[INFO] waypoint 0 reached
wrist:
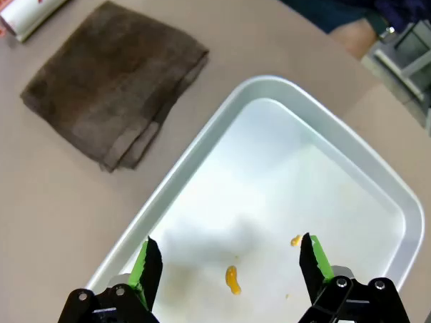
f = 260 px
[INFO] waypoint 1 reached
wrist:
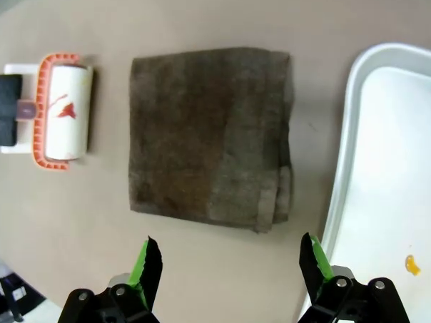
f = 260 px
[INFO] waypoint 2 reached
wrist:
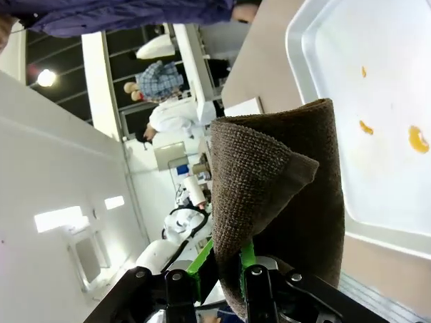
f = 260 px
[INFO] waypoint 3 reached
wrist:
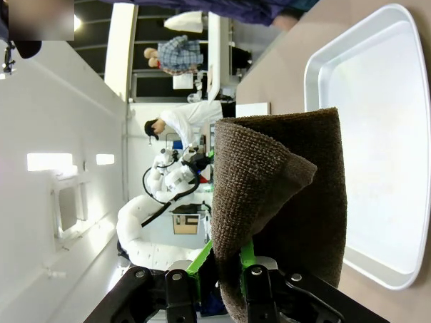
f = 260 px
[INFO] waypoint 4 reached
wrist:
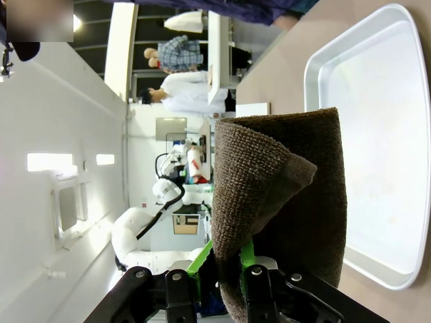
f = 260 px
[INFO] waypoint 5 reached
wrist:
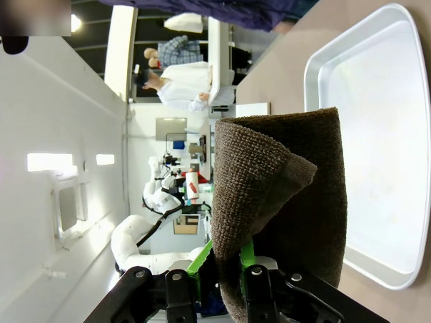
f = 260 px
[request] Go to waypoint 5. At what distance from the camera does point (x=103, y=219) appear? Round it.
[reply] 4.12 meters
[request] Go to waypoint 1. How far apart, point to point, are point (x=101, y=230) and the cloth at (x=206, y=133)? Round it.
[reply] 0.20 meters
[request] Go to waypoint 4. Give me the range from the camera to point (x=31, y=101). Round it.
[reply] 2.10 meters
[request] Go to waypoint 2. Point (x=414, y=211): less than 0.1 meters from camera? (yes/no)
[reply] no
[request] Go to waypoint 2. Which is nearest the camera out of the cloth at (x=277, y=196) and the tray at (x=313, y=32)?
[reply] the cloth
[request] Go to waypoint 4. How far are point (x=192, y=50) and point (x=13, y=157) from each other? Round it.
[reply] 3.10 meters
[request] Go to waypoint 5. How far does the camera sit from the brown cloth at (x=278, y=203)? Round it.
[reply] 0.12 meters
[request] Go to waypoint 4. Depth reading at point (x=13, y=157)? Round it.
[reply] 1.82 meters
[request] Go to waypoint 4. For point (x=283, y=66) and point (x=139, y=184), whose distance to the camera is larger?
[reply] point (x=139, y=184)
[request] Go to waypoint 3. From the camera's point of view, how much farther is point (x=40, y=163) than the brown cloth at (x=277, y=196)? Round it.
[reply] 2.17 meters
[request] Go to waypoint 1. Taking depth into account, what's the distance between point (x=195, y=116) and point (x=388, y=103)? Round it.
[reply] 0.18 meters
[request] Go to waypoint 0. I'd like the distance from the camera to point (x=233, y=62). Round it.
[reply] 0.28 meters
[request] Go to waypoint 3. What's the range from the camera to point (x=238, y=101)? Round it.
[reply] 1.19 meters
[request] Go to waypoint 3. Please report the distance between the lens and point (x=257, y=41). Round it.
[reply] 3.65 meters
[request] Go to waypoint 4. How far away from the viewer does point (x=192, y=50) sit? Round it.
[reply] 3.95 meters
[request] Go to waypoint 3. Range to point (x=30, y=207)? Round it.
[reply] 2.04 meters
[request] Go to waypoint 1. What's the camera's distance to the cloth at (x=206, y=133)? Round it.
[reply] 0.24 meters
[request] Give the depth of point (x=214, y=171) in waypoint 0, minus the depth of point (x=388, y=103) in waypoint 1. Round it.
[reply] 0.06 meters
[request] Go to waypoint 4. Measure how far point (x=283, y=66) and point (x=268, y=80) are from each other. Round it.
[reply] 0.12 meters
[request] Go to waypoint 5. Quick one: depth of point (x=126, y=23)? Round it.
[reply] 5.65 meters
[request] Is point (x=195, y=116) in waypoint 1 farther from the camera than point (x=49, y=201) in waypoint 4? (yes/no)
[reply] no
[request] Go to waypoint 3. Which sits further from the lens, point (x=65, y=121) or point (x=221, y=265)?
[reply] point (x=65, y=121)
